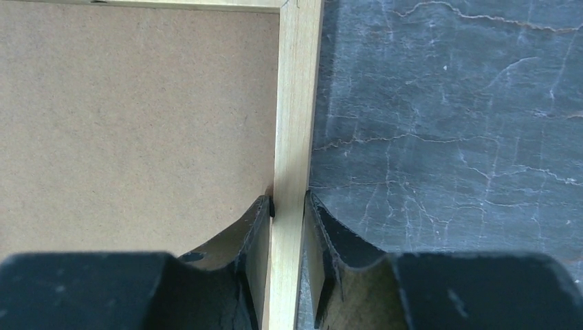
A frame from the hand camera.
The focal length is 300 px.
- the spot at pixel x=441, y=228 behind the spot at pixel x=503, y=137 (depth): 2.2 centimeters
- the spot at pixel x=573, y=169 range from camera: 12.9 centimeters
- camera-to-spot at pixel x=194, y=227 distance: 17.2 centimeters
